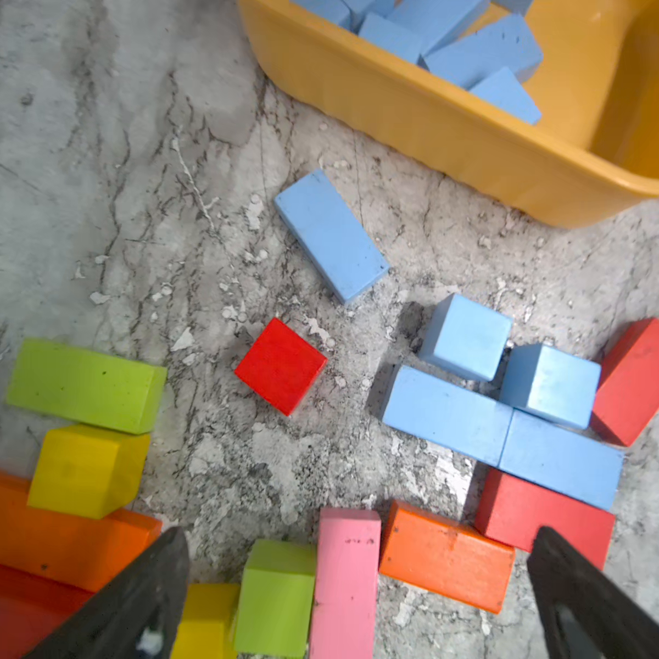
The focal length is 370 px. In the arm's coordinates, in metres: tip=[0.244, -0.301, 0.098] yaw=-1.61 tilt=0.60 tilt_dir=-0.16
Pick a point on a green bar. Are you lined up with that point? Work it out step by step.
Green bar: at (83, 385)
Where the gripper would land if lowered vertically: (338, 470)
Gap right in the picture ≈ -0.112 m
Gap up in the picture ≈ 0.039 m
Picture right, in the arm's axes = (cos(yaw), sin(yaw)) = (cos(-1.61), sin(-1.61)) = (-0.039, -0.999)
Picture up, in the arm's axes = (-sin(yaw), cos(yaw)) = (0.999, -0.039)
Move = gap right × picture right + gap up × picture up = -0.112 × (-0.039, -0.999) + 0.039 × (0.999, -0.039) = (0.043, 0.110) m
Goal = tip + move = (0.244, -0.301) + (0.043, 0.110) = (0.287, -0.191) m
Length of the move = √(0.043² + 0.110²) = 0.118 m
Lined up (within 0.02 m)? 0.118 ≥ 0.02, so no
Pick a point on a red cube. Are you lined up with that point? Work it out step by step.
Red cube: at (281, 367)
Where the gripper would land if lowered vertically: (338, 470)
Gap right in the picture ≈ -0.025 m
Gap up in the picture ≈ 0.045 m
Picture right, in the arm's axes = (cos(yaw), sin(yaw)) = (cos(-1.61), sin(-1.61)) = (-0.039, -0.999)
Picture up, in the arm's axes = (-sin(yaw), cos(yaw)) = (0.999, -0.039)
Move = gap right × picture right + gap up × picture up = -0.025 × (-0.039, -0.999) + 0.045 × (0.999, -0.039) = (0.046, 0.023) m
Goal = tip + move = (0.244, -0.301) + (0.046, 0.023) = (0.290, -0.278) m
Length of the move = √(0.046² + 0.023²) = 0.051 m
Lined up (within 0.02 m)? 0.051 ≥ 0.02, so no
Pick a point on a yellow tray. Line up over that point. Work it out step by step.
Yellow tray: at (651, 88)
Where the gripper would land if lowered vertically: (338, 470)
Gap right in the picture ≈ 0.167 m
Gap up in the picture ≈ 0.188 m
Picture right, in the arm's axes = (cos(yaw), sin(yaw)) = (cos(-1.61), sin(-1.61)) = (-0.039, -0.999)
Picture up, in the arm's axes = (-sin(yaw), cos(yaw)) = (0.999, -0.039)
Move = gap right × picture right + gap up × picture up = 0.167 × (-0.039, -0.999) + 0.188 × (0.999, -0.039) = (0.181, -0.174) m
Goal = tip + move = (0.244, -0.301) + (0.181, -0.174) = (0.425, -0.475) m
Length of the move = √(0.181² + (-0.174)²) = 0.251 m
Lined up to begin with (within 0.02 m)? 0.251 ≥ 0.02, so no
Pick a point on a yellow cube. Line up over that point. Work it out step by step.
Yellow cube: at (90, 461)
Where the gripper would land if lowered vertically: (338, 470)
Gap right in the picture ≈ -0.099 m
Gap up in the picture ≈ 0.011 m
Picture right, in the arm's axes = (cos(yaw), sin(yaw)) = (cos(-1.61), sin(-1.61)) = (-0.039, -0.999)
Picture up, in the arm's axes = (-sin(yaw), cos(yaw)) = (0.999, -0.039)
Move = gap right × picture right + gap up × picture up = -0.099 × (-0.039, -0.999) + 0.011 × (0.999, -0.039) = (0.015, 0.098) m
Goal = tip + move = (0.244, -0.301) + (0.015, 0.098) = (0.259, -0.203) m
Length of the move = √(0.015² + 0.098²) = 0.099 m
Lined up to begin with (within 0.02 m)? 0.099 ≥ 0.02, so no
